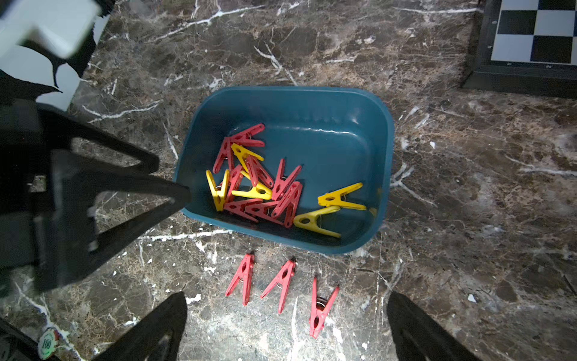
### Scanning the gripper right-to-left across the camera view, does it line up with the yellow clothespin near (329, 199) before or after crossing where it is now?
before

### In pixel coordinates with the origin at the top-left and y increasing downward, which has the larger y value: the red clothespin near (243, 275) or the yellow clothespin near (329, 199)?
the red clothespin

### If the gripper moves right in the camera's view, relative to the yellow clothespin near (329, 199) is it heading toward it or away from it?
toward it

